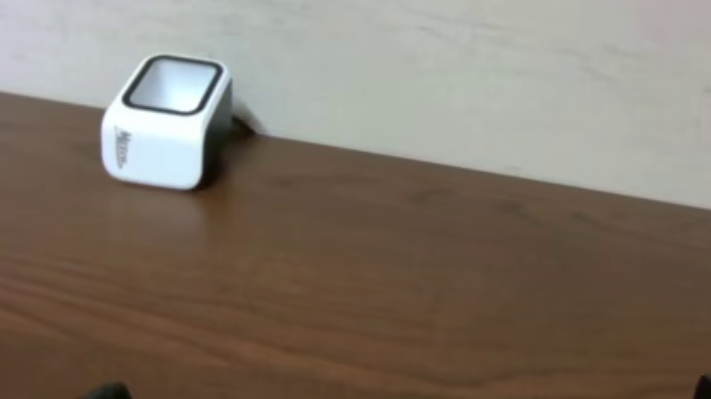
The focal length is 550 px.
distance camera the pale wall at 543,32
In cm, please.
Maybe 52.0 cm.
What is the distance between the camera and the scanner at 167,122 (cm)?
Depth: 47.0 cm.
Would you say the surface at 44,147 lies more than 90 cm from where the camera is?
no
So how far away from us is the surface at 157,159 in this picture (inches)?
18.7 in from the camera.
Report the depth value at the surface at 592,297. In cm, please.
Estimated at 40.3 cm.
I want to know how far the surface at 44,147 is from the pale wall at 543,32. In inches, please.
Somewhere around 19.0 in.
